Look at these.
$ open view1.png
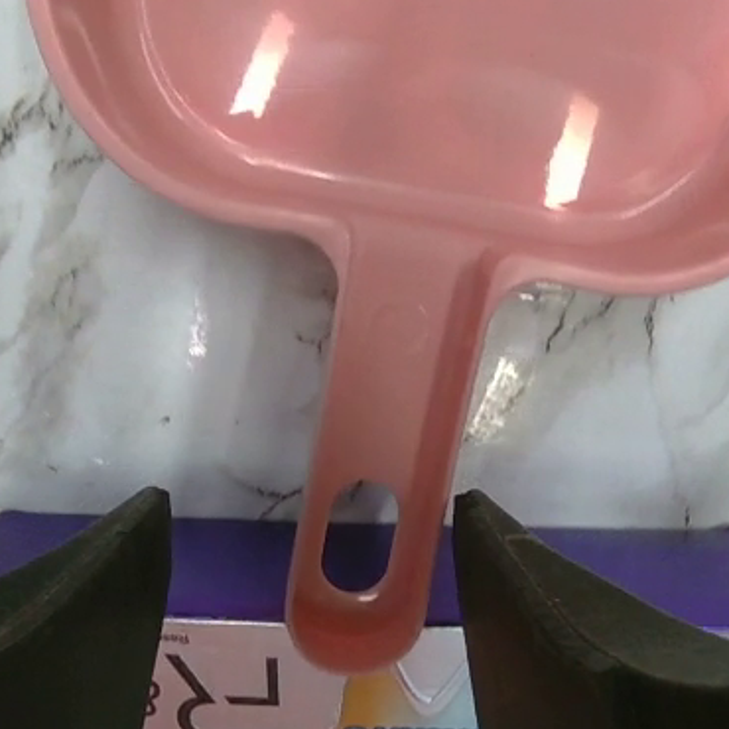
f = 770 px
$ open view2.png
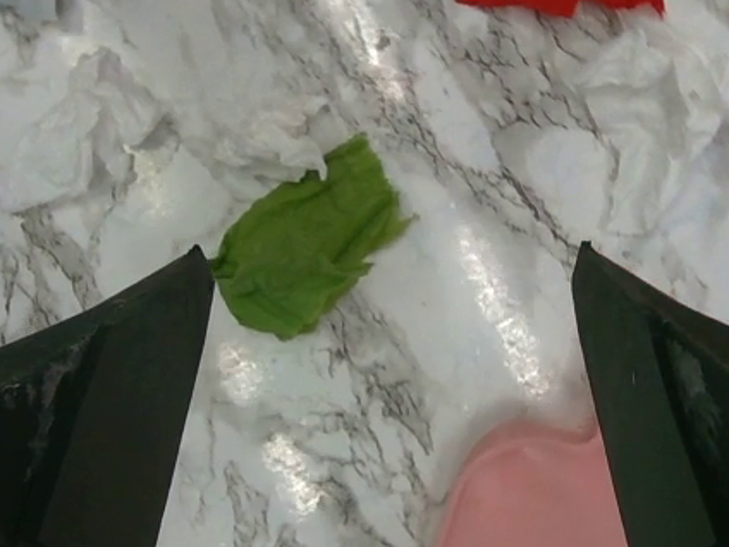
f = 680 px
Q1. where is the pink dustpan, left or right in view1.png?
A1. right

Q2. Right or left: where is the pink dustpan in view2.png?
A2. right

